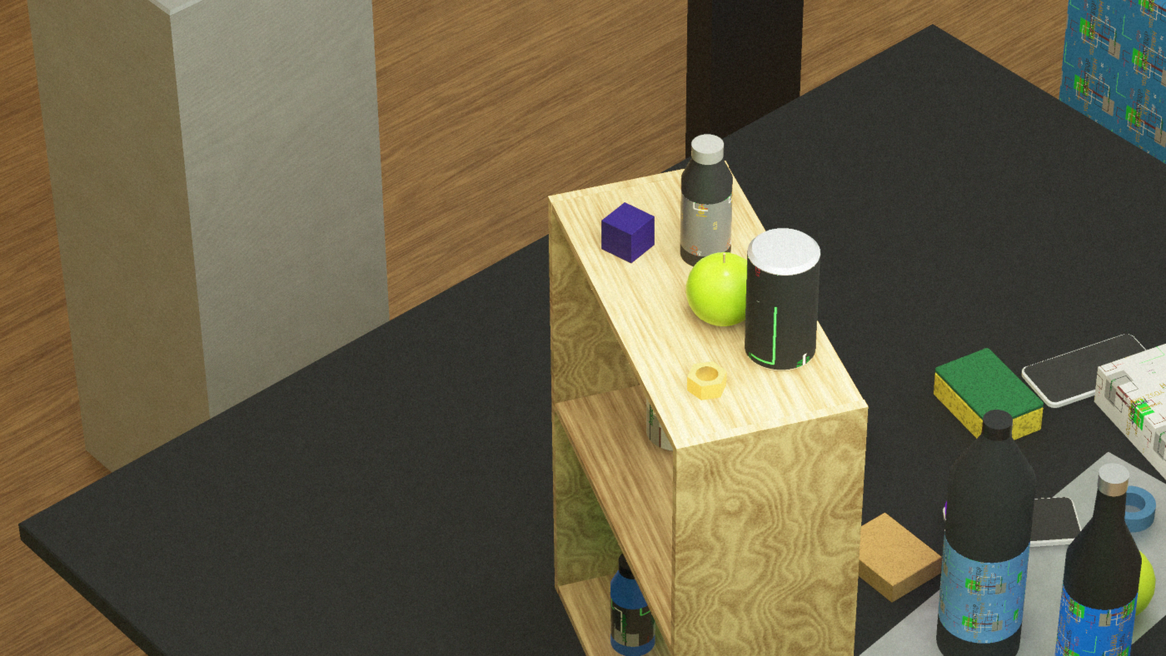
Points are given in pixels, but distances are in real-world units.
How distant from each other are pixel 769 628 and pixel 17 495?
1966mm

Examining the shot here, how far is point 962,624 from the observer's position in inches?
145.08

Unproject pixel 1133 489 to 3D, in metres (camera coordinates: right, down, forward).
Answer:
(0.603, 0.178, 3.902)

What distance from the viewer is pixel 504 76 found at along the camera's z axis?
5.854 m

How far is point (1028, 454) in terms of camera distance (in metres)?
3.978

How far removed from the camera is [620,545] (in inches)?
137.22

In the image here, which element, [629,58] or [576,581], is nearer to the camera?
[576,581]

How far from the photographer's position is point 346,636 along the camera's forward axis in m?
3.766

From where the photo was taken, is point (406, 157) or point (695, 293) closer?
point (695, 293)

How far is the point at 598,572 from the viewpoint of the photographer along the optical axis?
3.812 meters

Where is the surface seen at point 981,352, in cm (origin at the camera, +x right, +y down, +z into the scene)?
(45.4, 2.8, 405.1)

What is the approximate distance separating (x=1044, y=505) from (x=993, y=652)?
25.5 centimetres

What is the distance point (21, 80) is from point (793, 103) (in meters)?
1.817

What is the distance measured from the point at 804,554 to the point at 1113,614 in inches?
16.32

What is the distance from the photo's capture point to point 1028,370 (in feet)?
13.369

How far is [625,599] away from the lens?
367.4 cm

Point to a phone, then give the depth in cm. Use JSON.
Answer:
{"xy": [1077, 370], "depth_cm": 407.4}

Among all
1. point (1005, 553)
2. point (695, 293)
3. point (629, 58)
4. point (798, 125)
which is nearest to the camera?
point (695, 293)
